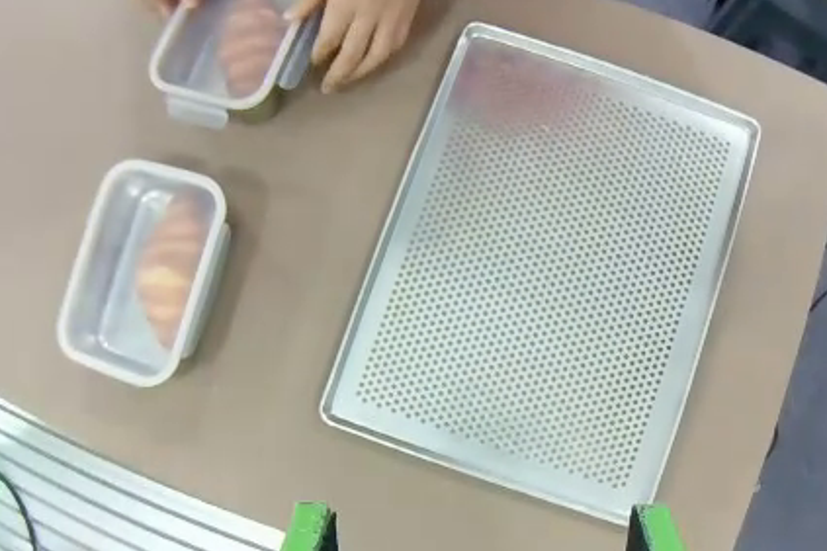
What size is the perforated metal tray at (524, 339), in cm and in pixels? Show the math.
Actual span ~ 40.8 cm
Edge pixels: (478, 475), (621, 69)
Span in pixels = sqrt((621 - 478)**2 + (475 - 69)**2) = 430 px
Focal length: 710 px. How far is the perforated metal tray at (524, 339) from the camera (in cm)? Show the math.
Distance = focal length * actual span / span in pixels = 710 * 40.8 / 430 = 67.4 cm
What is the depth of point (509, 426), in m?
0.62
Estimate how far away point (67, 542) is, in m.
0.74
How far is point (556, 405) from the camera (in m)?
0.63
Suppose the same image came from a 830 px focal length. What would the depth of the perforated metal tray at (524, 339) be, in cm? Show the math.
Distance = focal length * actual span / span in pixels = 830 * 40.8 / 430 = 78.8 cm
